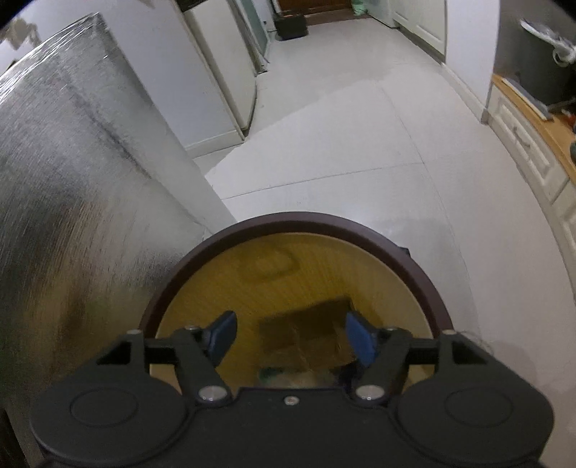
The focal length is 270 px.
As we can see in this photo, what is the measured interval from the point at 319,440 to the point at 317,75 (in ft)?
5.158

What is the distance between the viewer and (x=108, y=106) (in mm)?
240

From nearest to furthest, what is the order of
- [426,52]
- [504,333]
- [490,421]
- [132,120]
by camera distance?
[490,421], [132,120], [504,333], [426,52]

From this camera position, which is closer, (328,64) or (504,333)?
(504,333)

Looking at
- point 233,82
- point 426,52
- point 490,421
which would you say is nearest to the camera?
point 490,421

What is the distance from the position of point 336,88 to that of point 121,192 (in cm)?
121.3

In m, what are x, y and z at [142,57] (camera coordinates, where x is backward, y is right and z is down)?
(-0.656, -0.546, -0.688)

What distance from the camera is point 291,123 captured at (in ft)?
3.532

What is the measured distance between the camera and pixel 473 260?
0.632 m

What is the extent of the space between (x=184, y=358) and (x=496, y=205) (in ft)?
3.065

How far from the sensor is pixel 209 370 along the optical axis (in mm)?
66

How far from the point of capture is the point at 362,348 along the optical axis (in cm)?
10.5

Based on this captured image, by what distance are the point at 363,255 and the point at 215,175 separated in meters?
0.964

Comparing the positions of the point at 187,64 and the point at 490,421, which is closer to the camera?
the point at 490,421

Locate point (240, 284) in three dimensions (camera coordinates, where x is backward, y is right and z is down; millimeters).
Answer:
(-264, -54, 35)

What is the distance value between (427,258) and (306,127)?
72.0 centimetres

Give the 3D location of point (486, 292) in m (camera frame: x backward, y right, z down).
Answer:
(-0.584, 0.519, 0.115)

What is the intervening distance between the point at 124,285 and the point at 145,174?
0.148 meters

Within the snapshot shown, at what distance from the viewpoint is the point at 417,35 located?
1168 mm

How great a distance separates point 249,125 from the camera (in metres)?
1.101

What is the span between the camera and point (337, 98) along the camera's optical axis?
1.096 metres

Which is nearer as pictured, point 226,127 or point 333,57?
point 226,127

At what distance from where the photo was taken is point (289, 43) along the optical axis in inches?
63.53
